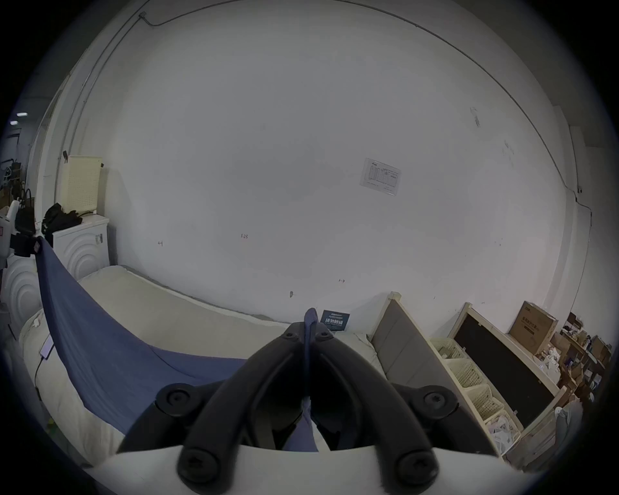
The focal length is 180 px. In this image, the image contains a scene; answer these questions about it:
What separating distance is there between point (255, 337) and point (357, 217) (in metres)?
0.846

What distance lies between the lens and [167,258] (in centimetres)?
102.9

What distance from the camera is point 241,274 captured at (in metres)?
1.052

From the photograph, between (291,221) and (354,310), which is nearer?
(291,221)

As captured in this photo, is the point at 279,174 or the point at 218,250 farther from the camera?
the point at 218,250

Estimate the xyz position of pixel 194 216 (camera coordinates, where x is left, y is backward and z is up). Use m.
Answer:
(0.707, -0.974, 0.189)

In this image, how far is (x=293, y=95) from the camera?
0.810 metres

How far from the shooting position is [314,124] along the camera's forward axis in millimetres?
861

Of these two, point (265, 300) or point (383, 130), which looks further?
point (265, 300)

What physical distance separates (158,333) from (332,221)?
42.43 inches

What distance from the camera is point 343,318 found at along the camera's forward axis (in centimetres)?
112.4

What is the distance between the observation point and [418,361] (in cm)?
58.0

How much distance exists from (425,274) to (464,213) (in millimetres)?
523

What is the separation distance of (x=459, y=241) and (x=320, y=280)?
101.5 centimetres

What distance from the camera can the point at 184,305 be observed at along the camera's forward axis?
889mm

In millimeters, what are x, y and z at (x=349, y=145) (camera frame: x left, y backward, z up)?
(-219, -889, 559)

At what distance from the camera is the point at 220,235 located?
1000mm

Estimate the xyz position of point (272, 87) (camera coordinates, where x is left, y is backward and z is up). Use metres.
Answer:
(0.220, -0.792, 0.938)

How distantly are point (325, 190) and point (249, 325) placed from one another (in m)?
0.853

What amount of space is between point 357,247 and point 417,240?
39.8 cm

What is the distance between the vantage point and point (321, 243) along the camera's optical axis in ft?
3.332
